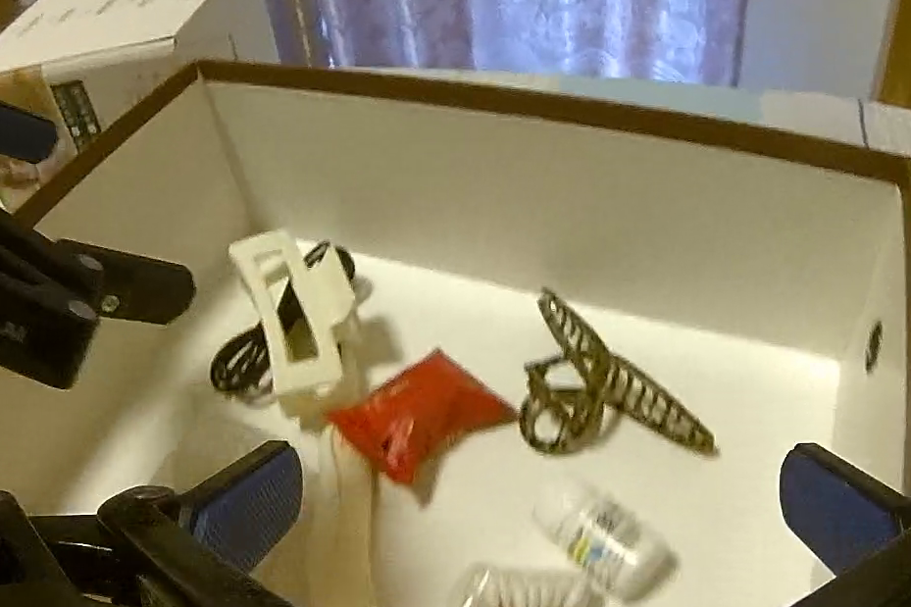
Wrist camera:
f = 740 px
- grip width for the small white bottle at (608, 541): 3 centimeters
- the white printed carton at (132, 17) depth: 35 centimeters
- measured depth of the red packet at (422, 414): 29 centimeters
